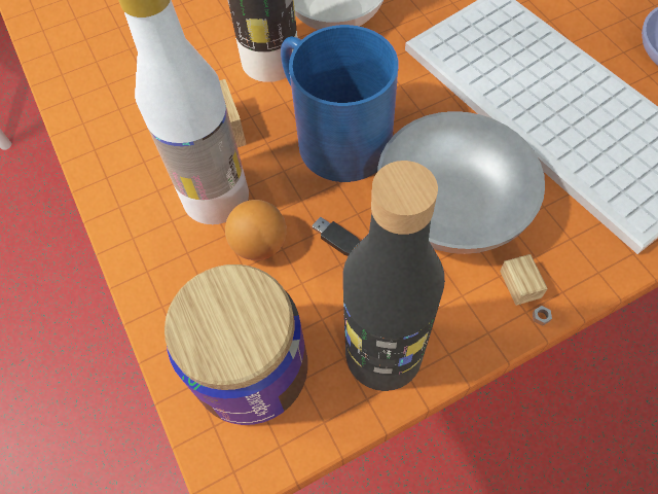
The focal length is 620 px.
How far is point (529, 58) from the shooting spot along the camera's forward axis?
0.606 meters

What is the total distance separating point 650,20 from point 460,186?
277mm

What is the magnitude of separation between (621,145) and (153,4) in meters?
0.416

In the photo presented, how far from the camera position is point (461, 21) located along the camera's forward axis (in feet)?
2.078

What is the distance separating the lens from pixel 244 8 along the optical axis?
549 mm

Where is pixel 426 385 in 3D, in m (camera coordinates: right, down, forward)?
(0.074, 0.105, 0.472)

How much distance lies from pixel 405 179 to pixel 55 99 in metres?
0.474

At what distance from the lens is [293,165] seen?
575 mm

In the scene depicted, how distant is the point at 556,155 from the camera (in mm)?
549

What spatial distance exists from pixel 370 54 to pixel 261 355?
0.285 meters

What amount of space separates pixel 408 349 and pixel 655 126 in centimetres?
34.5

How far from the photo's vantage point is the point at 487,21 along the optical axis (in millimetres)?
632

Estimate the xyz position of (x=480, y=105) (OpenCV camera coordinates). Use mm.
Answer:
(143, -134, 584)

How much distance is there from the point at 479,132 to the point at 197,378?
32.9 cm

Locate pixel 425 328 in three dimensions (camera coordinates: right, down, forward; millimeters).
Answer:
(58, 50, 376)

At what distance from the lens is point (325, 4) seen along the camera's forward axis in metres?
0.670

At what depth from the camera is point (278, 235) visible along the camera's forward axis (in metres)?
0.499

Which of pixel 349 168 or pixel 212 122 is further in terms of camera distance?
pixel 349 168

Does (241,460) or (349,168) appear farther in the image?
(349,168)

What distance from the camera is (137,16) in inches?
14.44
